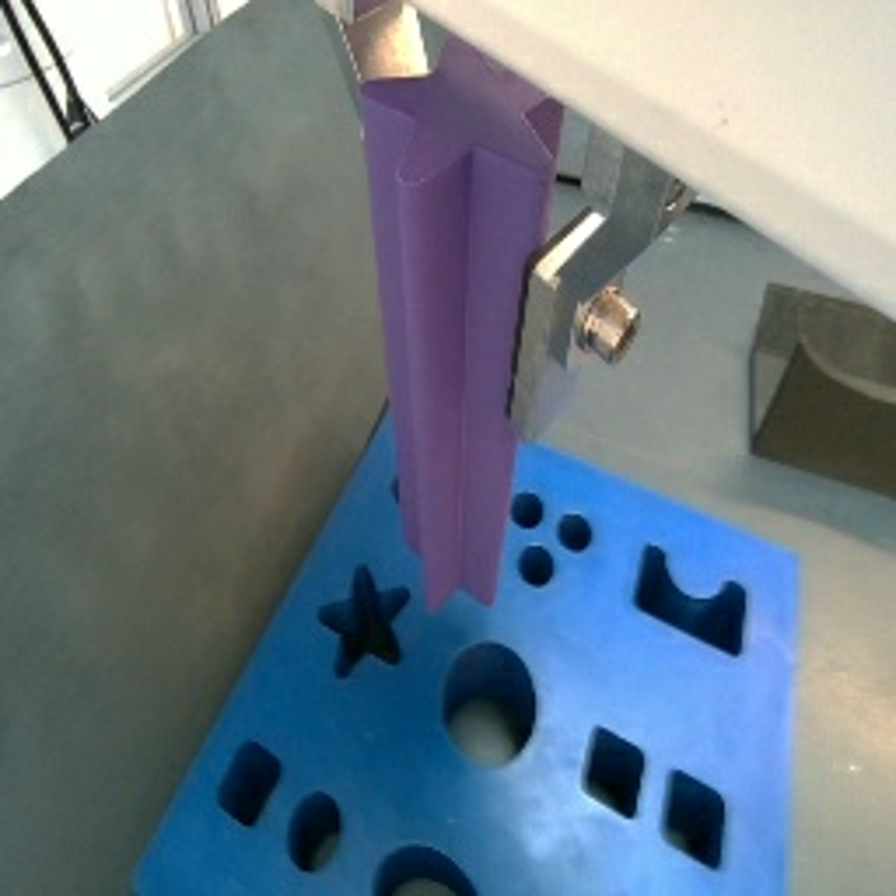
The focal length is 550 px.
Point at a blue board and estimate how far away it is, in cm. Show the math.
Location: (617, 722)
Endpoints: (253, 661), (792, 661)
Size in pixels = 792 - 253 = 539 px
True size ≈ 24.9 cm
Depth = focal length * true size / size in pixels = 550 * 24.9 / 539 = 25.4 cm
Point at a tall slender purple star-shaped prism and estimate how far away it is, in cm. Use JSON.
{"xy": [463, 155], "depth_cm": 11.4}
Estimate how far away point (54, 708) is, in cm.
23.1
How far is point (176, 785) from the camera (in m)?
0.260
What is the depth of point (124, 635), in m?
0.255
